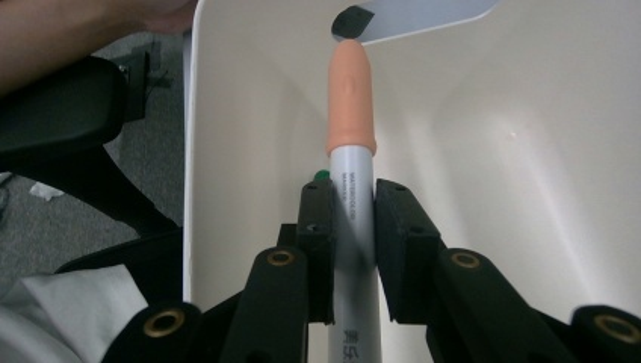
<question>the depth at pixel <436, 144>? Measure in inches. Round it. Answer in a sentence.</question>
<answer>Pixel <436, 144> appears at a camera distance of 9 in.</answer>
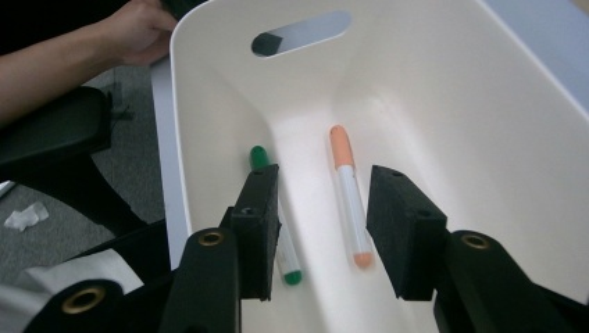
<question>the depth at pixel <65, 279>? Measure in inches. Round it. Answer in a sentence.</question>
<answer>Pixel <65, 279> appears at a camera distance of 14 in.</answer>
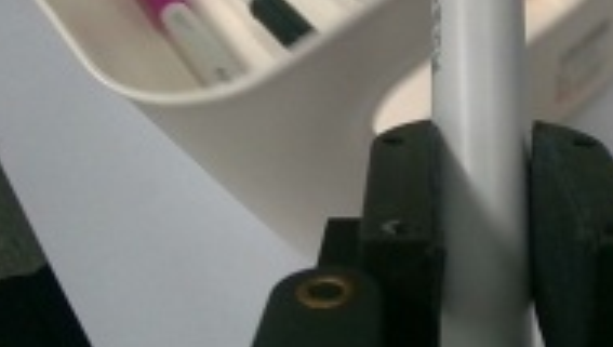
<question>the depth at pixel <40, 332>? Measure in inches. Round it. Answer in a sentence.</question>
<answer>Pixel <40, 332> appears at a camera distance of 17 in.</answer>
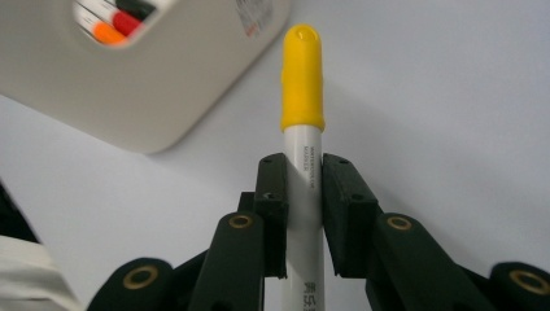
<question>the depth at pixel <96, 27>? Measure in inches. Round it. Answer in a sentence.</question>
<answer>Pixel <96, 27> appears at a camera distance of 9 in.</answer>
